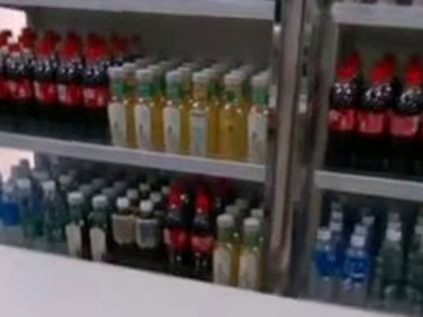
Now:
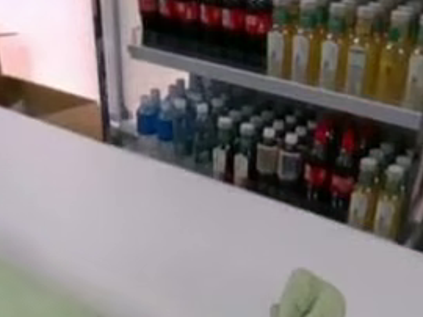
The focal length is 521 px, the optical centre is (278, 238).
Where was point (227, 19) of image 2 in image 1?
[64, 95]
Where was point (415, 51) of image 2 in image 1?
[252, 109]
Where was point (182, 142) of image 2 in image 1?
[31, 223]
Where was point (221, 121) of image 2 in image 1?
[71, 197]
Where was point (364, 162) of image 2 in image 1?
[221, 219]
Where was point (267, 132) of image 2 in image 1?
[121, 202]
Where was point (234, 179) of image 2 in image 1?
[92, 254]
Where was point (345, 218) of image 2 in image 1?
[210, 277]
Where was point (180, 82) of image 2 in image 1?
[24, 162]
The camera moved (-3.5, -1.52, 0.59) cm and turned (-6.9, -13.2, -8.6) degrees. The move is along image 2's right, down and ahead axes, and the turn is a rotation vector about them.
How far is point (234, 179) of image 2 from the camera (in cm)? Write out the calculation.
Match in image 1: (92, 254)
Lens distortion: small
With the camera's turn undone = (92, 254) rotated by (6.9, 13.2, 8.6) degrees = (222, 174)
Shift in x = 222 − 234 = -12 px
Pixels from centre = 222 − 278 = -56 px
Depth = (focal length × move right − pixels from centre × move ahead) ÷ shift = (521 × (-3.5) − (-56) × 0.59) ÷ (-12) = (-1823.5 − (-33.04)) ÷ (-12) = -1790.46 ÷ (-12) = 149.2 cm
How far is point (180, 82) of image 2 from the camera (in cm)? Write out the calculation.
Match in image 1: (24, 162)
Lens distortion: small
With the camera's turn undone = (24, 162) rotated by (6.9, 13.2, 8.6) degrees = (172, 78)
Shift in x = 172 − 180 = -8 px, too small to triangulate
Estimated depth ≈ 168.2 cm
